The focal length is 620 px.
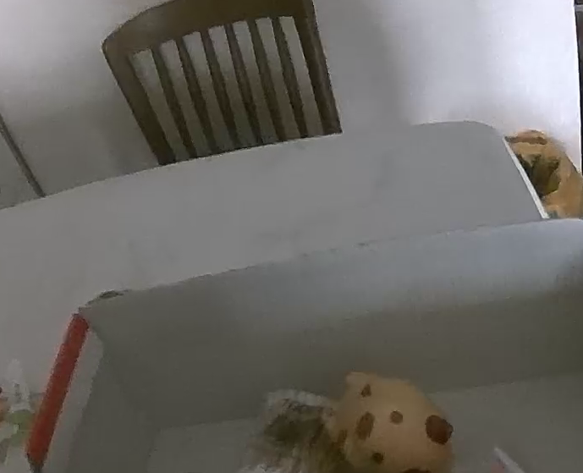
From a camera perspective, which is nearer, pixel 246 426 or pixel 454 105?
pixel 246 426

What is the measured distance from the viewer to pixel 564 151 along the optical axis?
1338 mm

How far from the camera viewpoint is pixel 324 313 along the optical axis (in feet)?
1.024

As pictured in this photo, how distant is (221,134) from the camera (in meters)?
1.354

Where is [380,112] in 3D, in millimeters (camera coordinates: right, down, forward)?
(185, -267, 1325)

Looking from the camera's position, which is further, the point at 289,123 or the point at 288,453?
the point at 289,123

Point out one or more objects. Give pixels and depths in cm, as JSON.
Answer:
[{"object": "spotted toy", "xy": [394, 429], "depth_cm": 24.0}]

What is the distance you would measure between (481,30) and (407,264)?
41.25 inches

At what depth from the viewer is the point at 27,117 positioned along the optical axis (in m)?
1.374

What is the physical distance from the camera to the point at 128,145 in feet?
4.651

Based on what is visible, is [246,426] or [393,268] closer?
[393,268]

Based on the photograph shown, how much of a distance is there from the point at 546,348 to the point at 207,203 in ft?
1.148

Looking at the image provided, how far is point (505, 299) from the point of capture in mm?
296

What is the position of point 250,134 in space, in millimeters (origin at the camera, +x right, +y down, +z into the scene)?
(-87, -218, 1339)

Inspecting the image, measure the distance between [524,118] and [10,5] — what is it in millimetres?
1134

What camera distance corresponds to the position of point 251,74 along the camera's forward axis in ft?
4.168

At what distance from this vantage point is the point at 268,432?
298 millimetres

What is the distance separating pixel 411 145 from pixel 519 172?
10.6 cm
